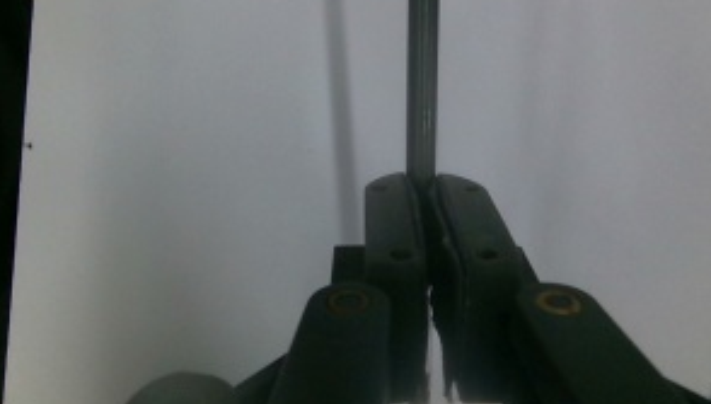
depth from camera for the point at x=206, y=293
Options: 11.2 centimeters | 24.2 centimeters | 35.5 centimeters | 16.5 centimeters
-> 16.5 centimeters
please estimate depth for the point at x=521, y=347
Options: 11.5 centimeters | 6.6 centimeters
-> 6.6 centimeters
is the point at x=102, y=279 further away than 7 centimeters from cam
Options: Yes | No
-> Yes
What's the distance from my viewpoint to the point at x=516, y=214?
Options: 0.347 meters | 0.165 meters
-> 0.165 meters
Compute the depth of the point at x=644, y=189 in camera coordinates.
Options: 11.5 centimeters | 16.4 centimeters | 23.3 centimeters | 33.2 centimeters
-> 16.4 centimeters
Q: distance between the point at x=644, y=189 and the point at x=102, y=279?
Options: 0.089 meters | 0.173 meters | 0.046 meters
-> 0.173 meters
